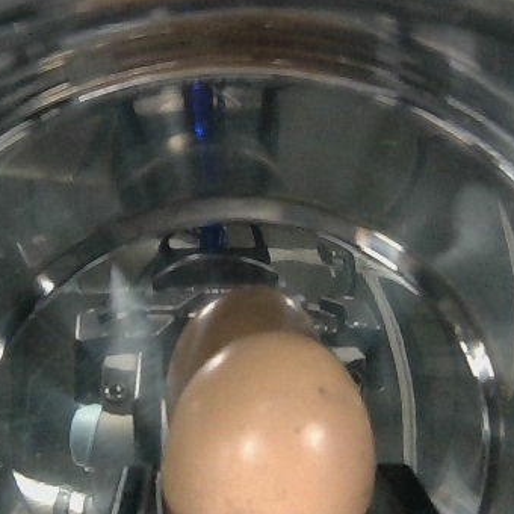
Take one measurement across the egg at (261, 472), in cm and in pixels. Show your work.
Real size ≈ 3.9 cm
Endpoints: (162, 472), (374, 472)
Apparent size = 374 − 162 = 212 px
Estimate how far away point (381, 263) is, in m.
0.193
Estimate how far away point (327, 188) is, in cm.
18.9
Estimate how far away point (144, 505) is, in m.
0.139
